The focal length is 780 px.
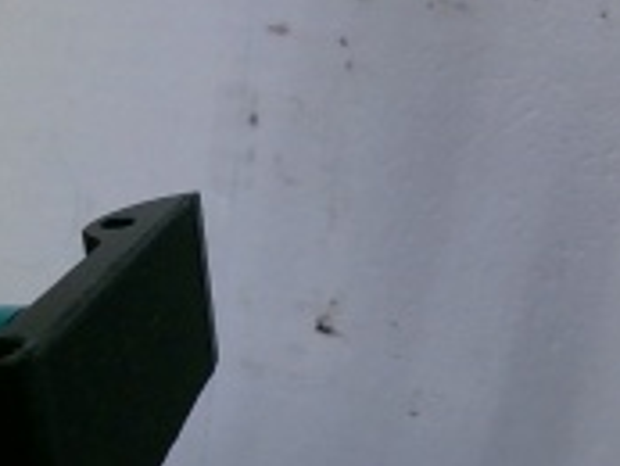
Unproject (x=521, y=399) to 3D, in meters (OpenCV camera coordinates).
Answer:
(0.070, 0.056, 0.252)

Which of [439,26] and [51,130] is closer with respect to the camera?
[439,26]

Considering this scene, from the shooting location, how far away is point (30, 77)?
30.6cm

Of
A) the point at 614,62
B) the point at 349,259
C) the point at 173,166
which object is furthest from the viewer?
the point at 173,166

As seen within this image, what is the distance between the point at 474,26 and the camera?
0.242 meters

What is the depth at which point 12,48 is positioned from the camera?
1.010 feet

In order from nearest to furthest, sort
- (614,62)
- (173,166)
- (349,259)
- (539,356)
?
(614,62) < (539,356) < (349,259) < (173,166)

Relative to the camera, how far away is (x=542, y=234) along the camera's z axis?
24.2 cm

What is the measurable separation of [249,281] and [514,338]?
0.313 ft

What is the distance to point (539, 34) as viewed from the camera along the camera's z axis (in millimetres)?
234

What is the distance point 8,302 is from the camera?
0.324m

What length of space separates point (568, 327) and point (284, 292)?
99 mm

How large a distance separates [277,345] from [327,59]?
0.102m

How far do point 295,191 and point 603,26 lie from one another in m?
0.116

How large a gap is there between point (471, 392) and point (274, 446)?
77 mm

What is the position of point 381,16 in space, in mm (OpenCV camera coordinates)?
(24, -71, 253)

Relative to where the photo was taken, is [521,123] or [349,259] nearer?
[521,123]

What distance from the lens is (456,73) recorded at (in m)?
0.246

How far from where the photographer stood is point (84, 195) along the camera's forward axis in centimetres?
30.5

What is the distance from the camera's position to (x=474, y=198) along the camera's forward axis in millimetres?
249

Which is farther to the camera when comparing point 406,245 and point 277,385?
point 277,385

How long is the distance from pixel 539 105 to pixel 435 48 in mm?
38

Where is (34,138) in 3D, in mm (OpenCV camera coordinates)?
(-99, -35, 310)
